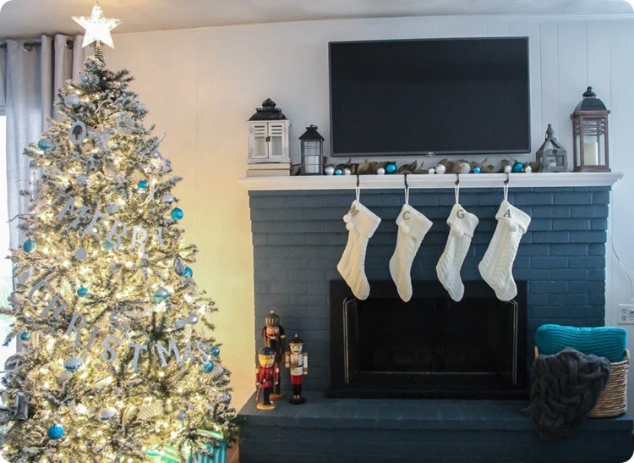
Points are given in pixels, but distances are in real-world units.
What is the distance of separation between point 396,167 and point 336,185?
350 mm

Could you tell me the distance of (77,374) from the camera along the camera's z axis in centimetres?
215

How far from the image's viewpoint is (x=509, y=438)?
256 cm

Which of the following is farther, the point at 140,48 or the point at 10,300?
the point at 140,48

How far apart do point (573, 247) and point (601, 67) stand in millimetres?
985

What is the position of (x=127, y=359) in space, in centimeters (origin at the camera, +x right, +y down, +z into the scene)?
(-76, 51, 222)

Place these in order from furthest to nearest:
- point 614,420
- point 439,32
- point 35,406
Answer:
1. point 439,32
2. point 614,420
3. point 35,406

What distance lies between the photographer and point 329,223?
2.91 metres

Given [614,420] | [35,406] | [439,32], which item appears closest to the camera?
[35,406]

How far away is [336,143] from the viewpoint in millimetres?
2936

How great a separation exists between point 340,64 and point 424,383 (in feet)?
5.65

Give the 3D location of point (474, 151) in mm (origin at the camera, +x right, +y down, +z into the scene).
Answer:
(825, -420, 2906)

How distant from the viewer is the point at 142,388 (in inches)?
87.4

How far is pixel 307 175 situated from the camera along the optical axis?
2.89 m

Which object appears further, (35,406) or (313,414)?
(313,414)

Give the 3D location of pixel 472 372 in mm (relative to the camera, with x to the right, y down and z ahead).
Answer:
(828, 745, 2947)

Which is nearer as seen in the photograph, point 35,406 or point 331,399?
point 35,406

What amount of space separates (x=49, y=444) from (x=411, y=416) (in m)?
1.53

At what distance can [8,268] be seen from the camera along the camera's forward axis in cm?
315

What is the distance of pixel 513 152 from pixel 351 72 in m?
0.95

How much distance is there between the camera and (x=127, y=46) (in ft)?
10.3

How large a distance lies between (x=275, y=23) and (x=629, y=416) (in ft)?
8.85

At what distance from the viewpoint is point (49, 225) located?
2156 mm
